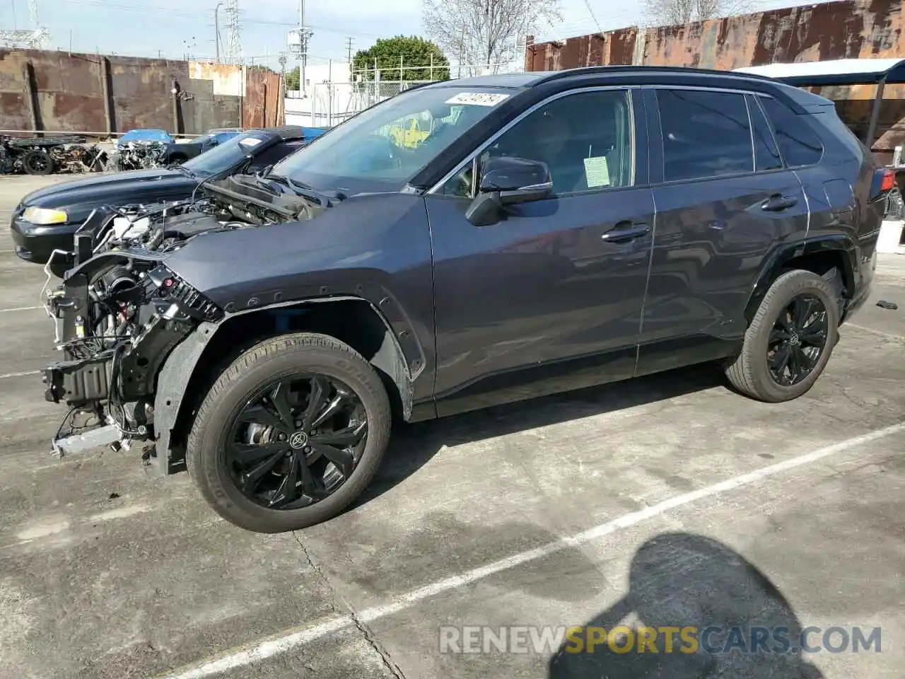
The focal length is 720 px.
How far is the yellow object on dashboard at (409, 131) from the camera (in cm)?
375.5
